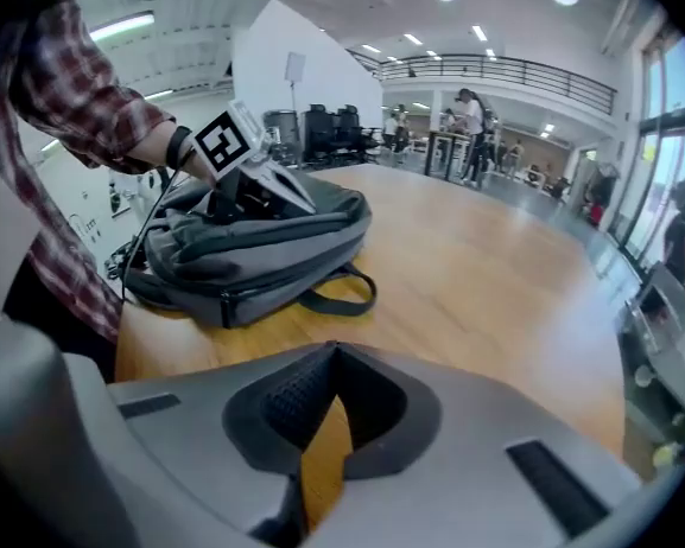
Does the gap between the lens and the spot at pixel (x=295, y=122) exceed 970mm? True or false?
true

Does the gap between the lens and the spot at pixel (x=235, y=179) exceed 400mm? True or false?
false

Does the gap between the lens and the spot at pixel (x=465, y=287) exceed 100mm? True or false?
true

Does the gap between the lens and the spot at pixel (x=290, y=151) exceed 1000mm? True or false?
true

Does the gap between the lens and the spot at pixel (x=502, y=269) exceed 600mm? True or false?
false

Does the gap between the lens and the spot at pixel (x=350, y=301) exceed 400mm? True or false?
false

